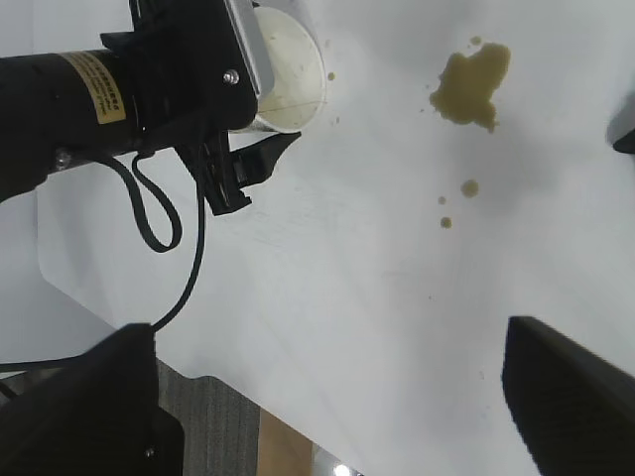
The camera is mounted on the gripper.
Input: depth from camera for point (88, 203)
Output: Around 24.3 inches.
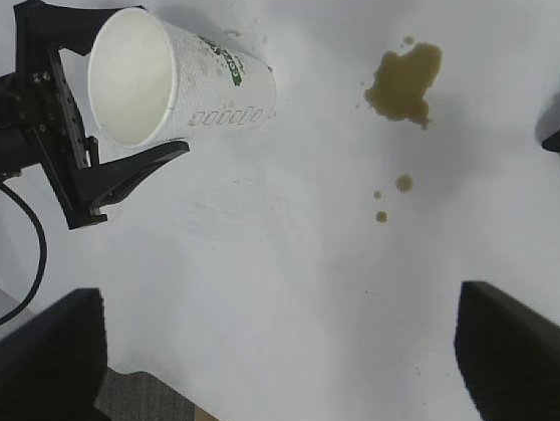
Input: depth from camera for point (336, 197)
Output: Around 14.1 inches.
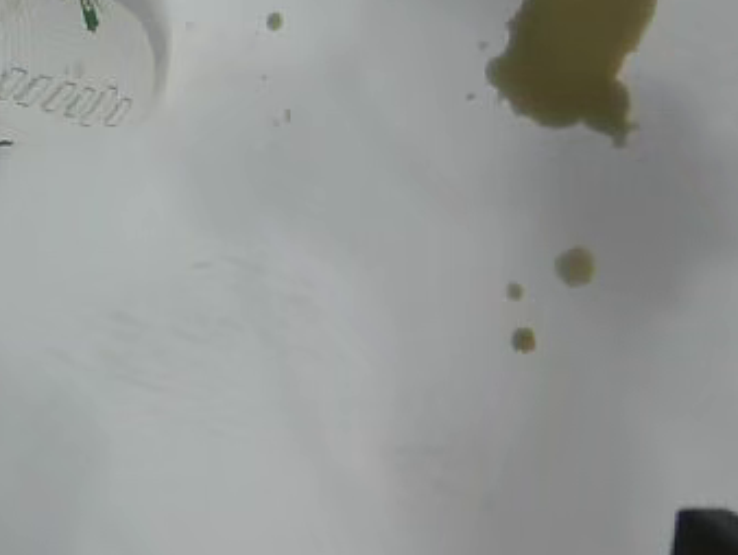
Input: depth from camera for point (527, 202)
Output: Around 13.3 inches.
